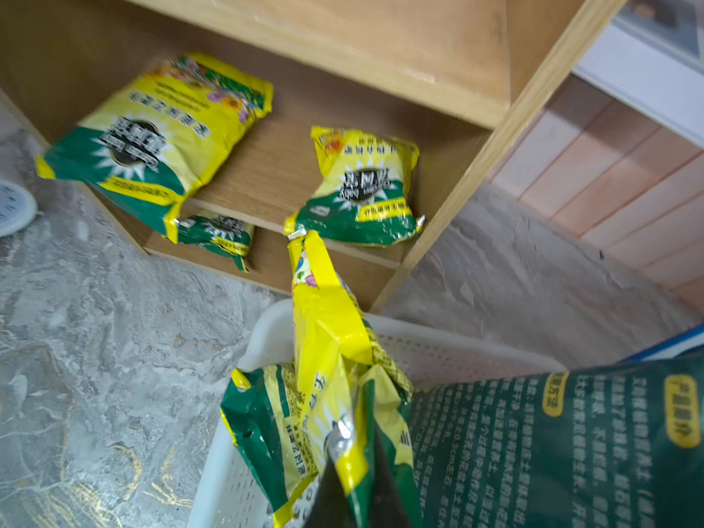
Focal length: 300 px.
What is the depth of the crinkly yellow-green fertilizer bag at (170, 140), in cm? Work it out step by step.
Actual size ≈ 10.7 cm
Edges: (110, 97), (214, 172)
Size in the image = √((214 − 110)² + (172 − 97)²) = 128 px
Depth = focal length × actual size / size in the image = 300 × 10.7 / 128 = 25.1 cm
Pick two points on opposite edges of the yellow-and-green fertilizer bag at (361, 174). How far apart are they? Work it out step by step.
Actual size ≈ 9.6 cm
Edges: (352, 243), (367, 133)
Size in the image = √((367 − 352)² + (243 − 133)²) = 111 px
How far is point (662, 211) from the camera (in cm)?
49.0
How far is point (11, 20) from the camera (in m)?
0.187
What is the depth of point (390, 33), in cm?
14.2
